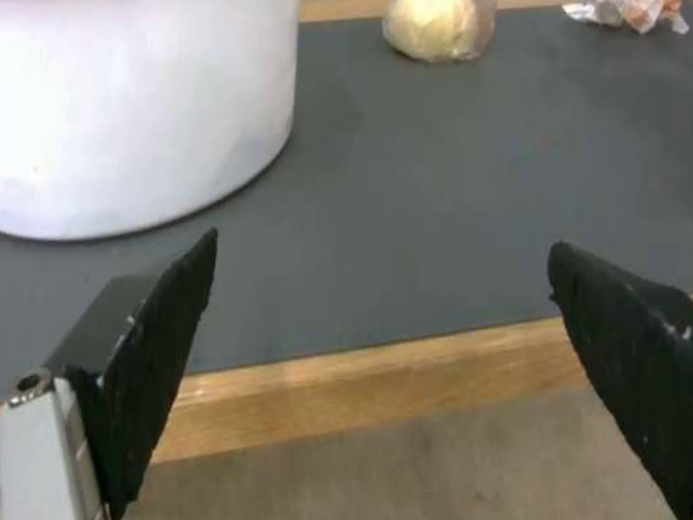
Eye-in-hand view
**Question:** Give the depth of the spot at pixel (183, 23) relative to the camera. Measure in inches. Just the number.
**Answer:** 6.5

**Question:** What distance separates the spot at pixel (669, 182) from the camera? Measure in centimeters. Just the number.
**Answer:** 22.7

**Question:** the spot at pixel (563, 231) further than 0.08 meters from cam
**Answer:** Yep

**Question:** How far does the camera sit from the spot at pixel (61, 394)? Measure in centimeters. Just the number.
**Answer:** 7.4

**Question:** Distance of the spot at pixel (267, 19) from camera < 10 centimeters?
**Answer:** Nope

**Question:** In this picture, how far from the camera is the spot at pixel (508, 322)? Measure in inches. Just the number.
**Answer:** 6.5

